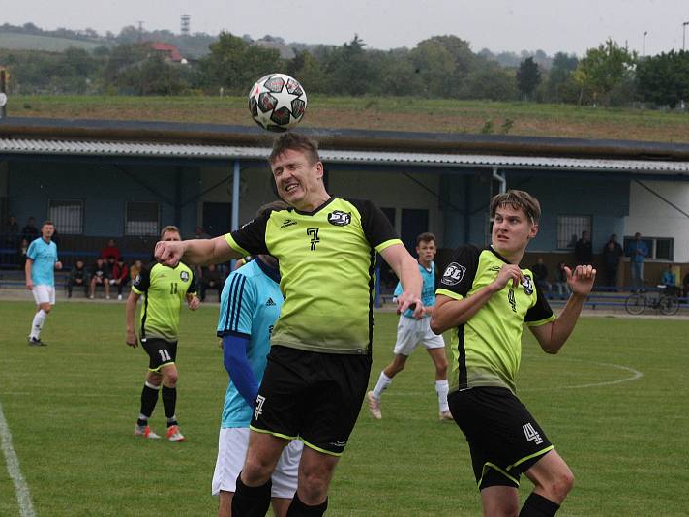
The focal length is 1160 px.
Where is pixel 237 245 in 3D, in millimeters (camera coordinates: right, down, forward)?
(-536, -66, 5828)

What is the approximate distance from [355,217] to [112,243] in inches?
1215

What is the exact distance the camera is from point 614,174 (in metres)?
39.1

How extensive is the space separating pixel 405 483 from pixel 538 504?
12.2 ft

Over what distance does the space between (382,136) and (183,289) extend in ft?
103

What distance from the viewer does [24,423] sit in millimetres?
11887

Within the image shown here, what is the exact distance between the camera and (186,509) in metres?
8.35

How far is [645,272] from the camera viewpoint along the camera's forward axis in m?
41.8

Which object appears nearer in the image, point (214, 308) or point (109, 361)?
point (109, 361)

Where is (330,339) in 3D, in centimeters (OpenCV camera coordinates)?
(-7, 38, 548)

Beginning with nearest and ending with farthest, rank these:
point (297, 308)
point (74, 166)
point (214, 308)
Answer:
point (297, 308), point (214, 308), point (74, 166)

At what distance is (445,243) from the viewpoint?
139ft

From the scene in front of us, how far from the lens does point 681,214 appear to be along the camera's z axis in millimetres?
42448

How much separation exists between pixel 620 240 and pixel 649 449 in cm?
3157

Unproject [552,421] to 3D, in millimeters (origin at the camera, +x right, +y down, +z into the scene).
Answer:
(2324, 1826, 13035)

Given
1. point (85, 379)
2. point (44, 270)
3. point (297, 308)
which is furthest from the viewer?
point (44, 270)

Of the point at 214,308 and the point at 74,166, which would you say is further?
the point at 74,166

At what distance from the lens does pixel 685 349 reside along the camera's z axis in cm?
2362

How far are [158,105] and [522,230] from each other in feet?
246

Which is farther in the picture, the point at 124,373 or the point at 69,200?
the point at 69,200

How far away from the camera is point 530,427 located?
600 centimetres

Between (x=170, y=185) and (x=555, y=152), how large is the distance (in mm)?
14039

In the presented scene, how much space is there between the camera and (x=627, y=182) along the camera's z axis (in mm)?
42118
